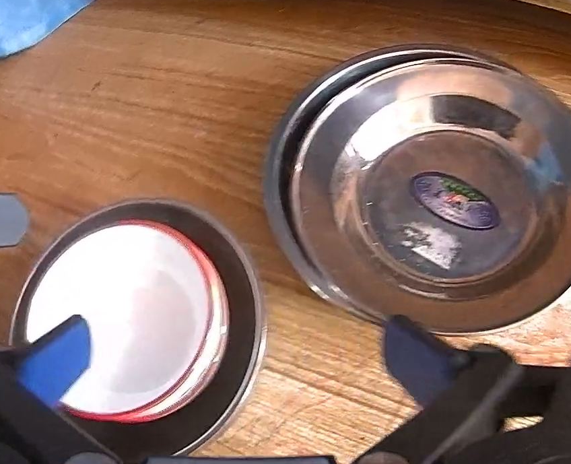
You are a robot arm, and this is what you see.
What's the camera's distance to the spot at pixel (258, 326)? 19.4 cm.
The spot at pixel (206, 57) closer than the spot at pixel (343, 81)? No.
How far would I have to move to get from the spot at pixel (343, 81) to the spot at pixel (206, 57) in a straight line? 11.9 cm.
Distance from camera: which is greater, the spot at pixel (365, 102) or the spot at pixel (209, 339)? The spot at pixel (365, 102).
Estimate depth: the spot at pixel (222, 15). 35.8 cm.
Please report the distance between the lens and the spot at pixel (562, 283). 19.1 cm.
